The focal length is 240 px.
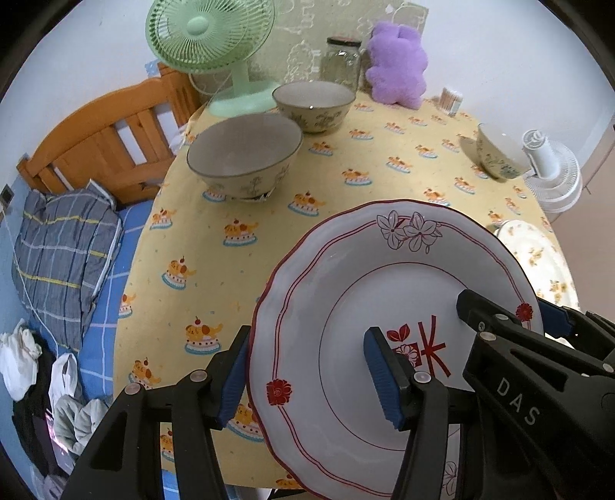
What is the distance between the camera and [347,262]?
0.127 m

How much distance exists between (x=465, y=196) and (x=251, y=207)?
1.009 ft

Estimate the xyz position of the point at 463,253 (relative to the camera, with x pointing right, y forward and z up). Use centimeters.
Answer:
(9.6, 12.5, 0.9)

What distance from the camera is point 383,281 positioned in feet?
0.439

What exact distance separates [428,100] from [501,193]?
0.352 meters

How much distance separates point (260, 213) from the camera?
26.1 centimetres

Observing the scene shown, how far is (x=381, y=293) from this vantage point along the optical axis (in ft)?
0.433

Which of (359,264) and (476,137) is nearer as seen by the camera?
(359,264)

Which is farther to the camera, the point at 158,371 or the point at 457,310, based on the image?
the point at 158,371

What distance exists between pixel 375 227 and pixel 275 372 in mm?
92

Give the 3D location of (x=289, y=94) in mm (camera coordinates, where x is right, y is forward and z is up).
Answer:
(-33, 308, 283)

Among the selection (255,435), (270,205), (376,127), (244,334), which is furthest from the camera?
(376,127)

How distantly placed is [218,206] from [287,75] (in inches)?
17.13

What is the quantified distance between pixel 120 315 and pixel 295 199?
0.247 meters

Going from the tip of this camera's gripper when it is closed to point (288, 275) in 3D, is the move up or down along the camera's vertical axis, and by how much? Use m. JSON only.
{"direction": "up", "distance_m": 0.031}

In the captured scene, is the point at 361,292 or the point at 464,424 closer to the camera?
the point at 464,424

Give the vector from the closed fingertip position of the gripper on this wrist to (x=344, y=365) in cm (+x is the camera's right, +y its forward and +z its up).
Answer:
(1.8, -1.3, -1.7)

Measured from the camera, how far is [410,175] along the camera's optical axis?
0.300 meters

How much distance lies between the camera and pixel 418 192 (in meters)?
0.284

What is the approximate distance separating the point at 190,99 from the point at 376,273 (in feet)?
2.015

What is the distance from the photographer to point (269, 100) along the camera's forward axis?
375 millimetres

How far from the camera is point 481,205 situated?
284 millimetres

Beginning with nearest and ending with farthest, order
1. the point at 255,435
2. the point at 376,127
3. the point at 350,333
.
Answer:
the point at 350,333, the point at 255,435, the point at 376,127

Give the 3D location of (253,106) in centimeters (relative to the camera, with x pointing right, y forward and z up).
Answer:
(-11.0, 36.8, 31.1)

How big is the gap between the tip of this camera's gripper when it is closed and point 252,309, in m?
0.096

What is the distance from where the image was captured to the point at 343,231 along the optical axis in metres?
0.124

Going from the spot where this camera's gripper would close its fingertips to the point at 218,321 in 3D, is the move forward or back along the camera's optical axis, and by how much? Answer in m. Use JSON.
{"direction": "forward", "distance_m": 0.074}
